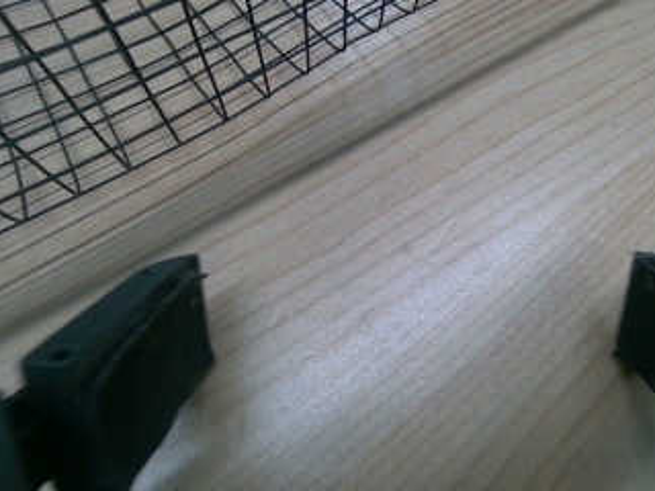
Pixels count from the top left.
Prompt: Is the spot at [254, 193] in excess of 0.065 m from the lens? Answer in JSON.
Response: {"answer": true}

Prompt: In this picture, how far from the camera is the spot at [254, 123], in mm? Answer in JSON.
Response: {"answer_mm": 130}

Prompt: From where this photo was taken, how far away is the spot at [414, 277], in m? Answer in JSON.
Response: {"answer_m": 0.107}

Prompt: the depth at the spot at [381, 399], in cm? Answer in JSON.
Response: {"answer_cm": 9.6}

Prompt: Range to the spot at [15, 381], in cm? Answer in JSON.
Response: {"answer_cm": 10.2}

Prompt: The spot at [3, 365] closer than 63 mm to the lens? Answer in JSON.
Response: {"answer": false}

